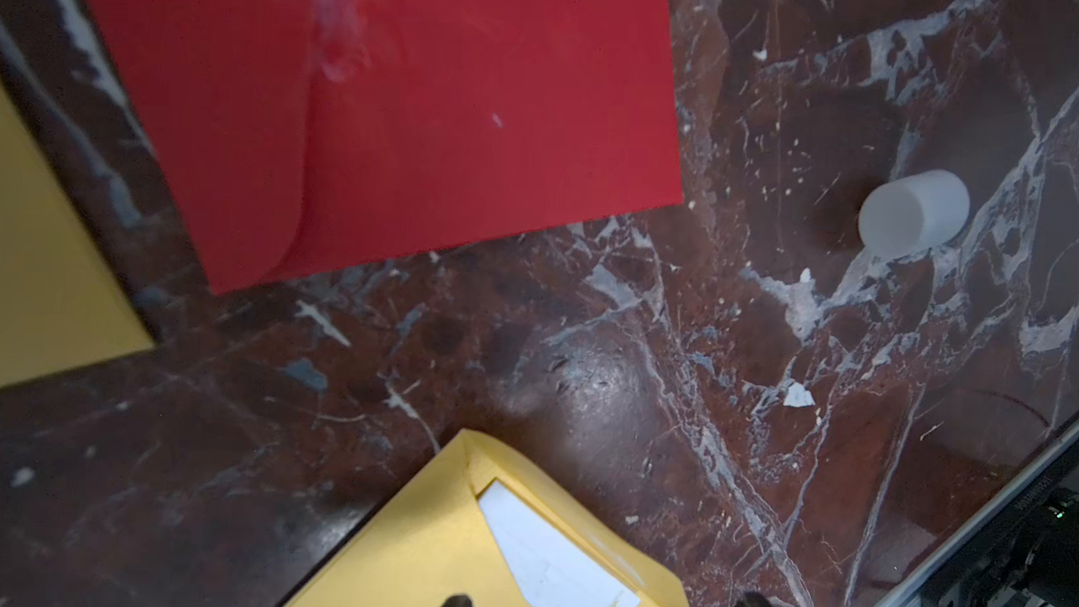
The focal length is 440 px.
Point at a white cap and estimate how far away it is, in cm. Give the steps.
Location: (913, 215)
Edges: (902, 178), (925, 248)
Size in pixels = sqrt((925 - 902)**2 + (248 - 178)**2) = 74 px
Real size ~ 2.2 cm
Depth = focal length * real size / size in pixels = 440 * 2.2 / 74 = 13.1 cm
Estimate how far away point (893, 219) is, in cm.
14.5
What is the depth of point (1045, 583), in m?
0.26
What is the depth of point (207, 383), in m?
0.09
